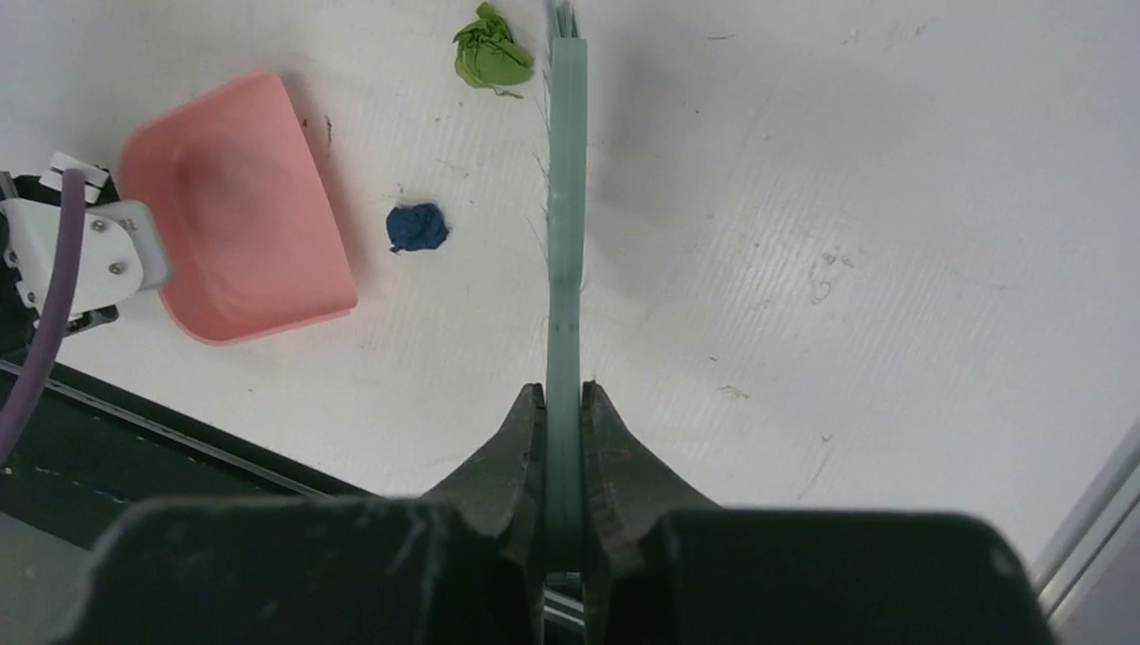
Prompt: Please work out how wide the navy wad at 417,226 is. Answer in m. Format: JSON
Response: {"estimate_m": 0.036}

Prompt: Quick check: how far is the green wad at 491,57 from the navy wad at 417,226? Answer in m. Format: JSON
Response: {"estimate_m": 0.105}

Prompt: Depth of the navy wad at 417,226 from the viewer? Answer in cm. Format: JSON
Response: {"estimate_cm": 34.5}

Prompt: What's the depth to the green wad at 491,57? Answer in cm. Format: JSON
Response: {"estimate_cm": 30.5}

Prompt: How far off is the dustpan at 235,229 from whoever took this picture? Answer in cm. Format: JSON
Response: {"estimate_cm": 38.0}

